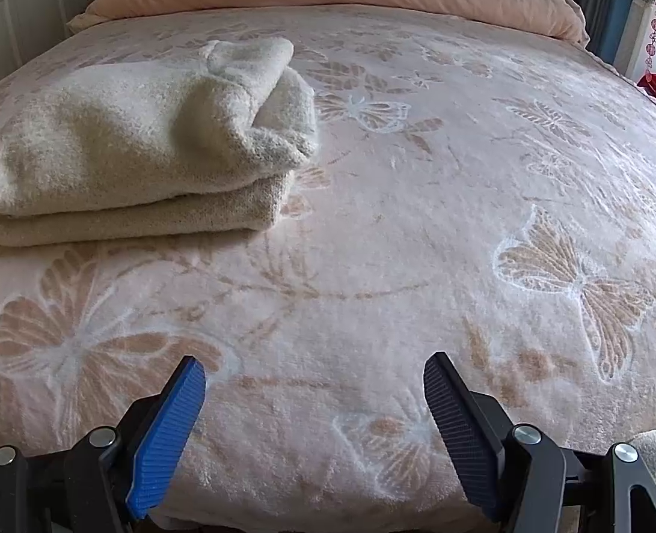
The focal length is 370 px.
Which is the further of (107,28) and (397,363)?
(107,28)

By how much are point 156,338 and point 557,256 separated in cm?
30.8

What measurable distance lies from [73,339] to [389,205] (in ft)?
0.791

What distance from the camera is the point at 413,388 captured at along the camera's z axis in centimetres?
18.6

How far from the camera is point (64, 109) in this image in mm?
206

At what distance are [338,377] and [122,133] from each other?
0.665 feet

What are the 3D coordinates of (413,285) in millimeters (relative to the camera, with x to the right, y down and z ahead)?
(54, 12, 232)

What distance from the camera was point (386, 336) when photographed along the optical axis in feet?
0.669

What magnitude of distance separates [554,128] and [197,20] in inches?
31.55

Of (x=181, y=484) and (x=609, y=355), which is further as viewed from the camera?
(x=609, y=355)

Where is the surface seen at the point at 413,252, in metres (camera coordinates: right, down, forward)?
(0.059, -0.009, 0.251)

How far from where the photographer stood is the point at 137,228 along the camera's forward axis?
0.746 ft

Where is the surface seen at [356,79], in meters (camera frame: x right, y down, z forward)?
(0.040, -0.257, 0.466)

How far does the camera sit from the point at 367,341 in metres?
0.202

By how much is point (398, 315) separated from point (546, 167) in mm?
303

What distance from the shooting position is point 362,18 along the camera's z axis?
770 millimetres

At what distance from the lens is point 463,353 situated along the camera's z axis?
0.208 meters

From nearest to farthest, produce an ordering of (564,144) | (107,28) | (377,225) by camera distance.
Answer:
(377,225) < (564,144) < (107,28)

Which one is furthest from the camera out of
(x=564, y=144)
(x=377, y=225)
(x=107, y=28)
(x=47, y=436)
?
(x=107, y=28)

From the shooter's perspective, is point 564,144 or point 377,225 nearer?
point 377,225

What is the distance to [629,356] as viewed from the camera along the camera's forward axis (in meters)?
0.212

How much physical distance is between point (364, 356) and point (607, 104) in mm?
915

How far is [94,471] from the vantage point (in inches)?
2.37
